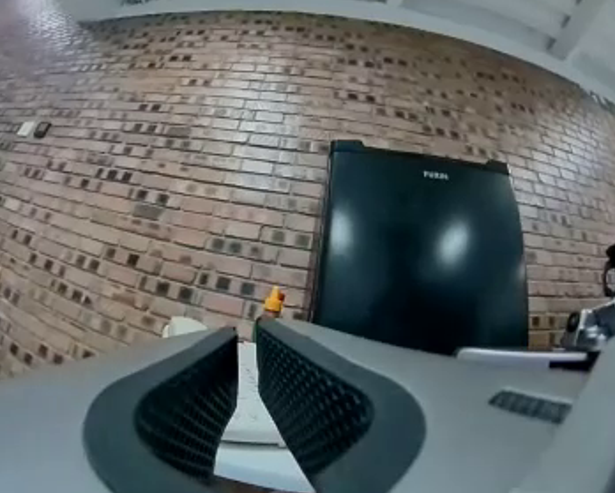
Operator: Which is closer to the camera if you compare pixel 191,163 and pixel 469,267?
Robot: pixel 469,267
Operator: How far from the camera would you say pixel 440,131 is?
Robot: ~105 cm
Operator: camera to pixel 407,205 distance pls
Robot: ~50 cm
